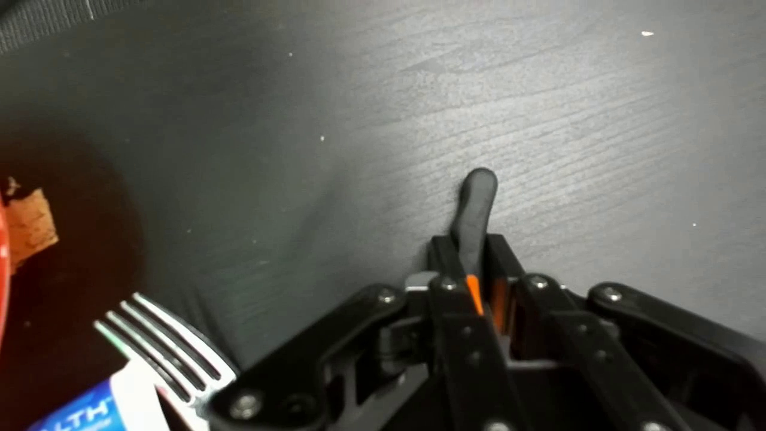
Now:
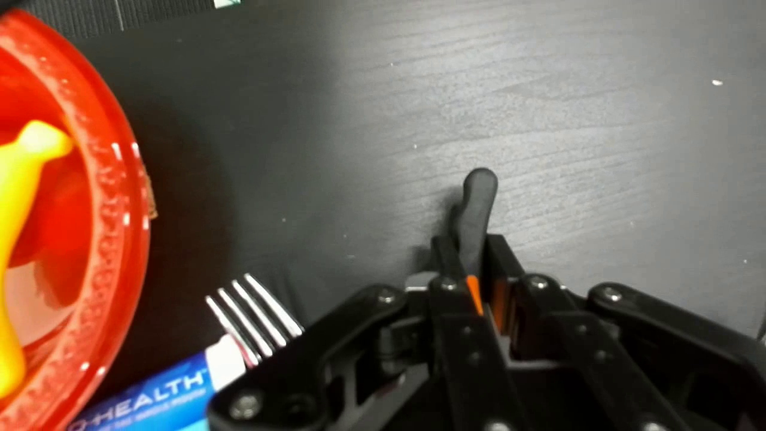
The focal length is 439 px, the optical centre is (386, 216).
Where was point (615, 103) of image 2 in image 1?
[535, 68]
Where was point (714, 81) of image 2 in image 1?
[644, 32]
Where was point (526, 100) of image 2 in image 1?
[438, 76]
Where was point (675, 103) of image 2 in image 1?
[602, 60]
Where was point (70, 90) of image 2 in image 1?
out of view
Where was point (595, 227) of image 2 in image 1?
[524, 205]
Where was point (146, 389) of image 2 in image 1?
[48, 425]
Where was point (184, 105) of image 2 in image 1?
[76, 121]
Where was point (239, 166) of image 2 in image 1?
[138, 179]
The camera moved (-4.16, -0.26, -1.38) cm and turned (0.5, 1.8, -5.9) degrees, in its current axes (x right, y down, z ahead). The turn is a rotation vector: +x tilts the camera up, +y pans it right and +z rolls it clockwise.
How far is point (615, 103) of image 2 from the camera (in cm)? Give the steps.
In image 1: (535, 68)
Lens distortion: small
Corrected for the turn = (535, 68) rotated by (-0.5, -1.8, 5.9) degrees = (533, 89)
Shift in x = 533 - 615 = -82 px
Pixels from centre = 533 - 386 = 147 px
Depth = (focal length * move right - pixels from centre * move ahead) / shift = (439 * (-4.16) - 147 * (-1.38)) / (-82) = (-1826.24 - (-202.86)) / (-82) = -1623.38 / (-82) = 19.8 cm
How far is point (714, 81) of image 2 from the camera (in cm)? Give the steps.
In image 1: (644, 32)
Lens distortion: small
Corrected for the turn = (644, 32) rotated by (-0.5, -1.8, 5.9) degrees = (642, 66)
Shift in x = 642 - 714 = -72 px
Pixels from centre = 642 - 386 = 256 px
Depth = (focal length * move right - pixels from centre * move ahead) / shift = (439 * (-4.16) - 256 * (-1.38)) / (-72) = (-1826.24 - (-353.28)) / (-72) = -1472.96 / (-72) = 20.5 cm
